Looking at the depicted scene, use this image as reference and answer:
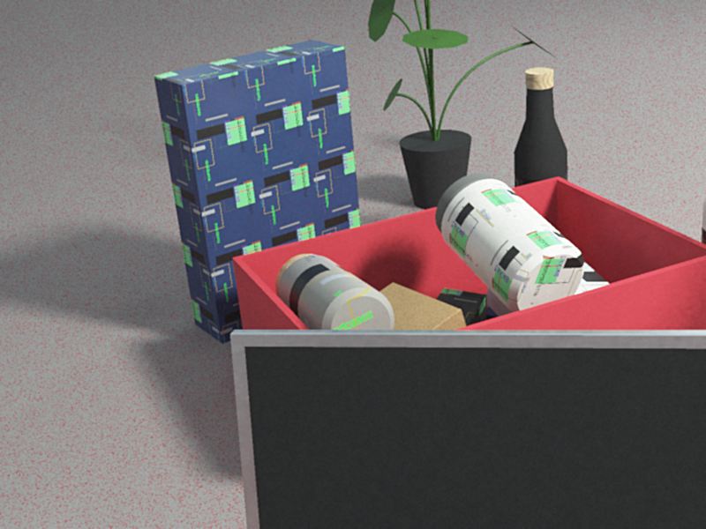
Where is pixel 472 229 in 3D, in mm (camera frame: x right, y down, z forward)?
(109, -32, 953)

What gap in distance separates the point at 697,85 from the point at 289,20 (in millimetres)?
1250

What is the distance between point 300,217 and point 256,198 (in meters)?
0.062

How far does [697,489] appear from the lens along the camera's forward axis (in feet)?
2.089

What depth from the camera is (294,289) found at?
93.3 centimetres

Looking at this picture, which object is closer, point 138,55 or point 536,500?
point 536,500

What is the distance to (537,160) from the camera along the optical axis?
1.161m

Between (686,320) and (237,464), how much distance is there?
0.421 meters

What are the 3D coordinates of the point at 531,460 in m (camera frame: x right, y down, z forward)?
(0.111, 0.122, 0.652)

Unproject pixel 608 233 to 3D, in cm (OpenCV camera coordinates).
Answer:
(26.4, -3.2, 108.6)

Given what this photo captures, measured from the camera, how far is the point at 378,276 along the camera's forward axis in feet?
3.602

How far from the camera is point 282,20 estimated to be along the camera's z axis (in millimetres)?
2803

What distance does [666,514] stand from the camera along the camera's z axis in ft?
2.113

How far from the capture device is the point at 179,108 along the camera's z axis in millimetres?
1030

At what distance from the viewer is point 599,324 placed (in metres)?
0.905

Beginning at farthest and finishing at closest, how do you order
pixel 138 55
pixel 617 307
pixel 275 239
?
1. pixel 138 55
2. pixel 275 239
3. pixel 617 307

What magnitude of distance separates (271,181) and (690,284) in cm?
43.3

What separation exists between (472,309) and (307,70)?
30.1cm

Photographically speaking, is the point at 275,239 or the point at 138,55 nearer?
the point at 275,239

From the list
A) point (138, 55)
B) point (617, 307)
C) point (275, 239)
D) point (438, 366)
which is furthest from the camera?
point (138, 55)

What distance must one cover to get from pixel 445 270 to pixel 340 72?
0.783ft

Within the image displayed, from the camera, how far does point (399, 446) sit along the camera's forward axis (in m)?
0.665

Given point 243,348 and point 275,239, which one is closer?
point 243,348
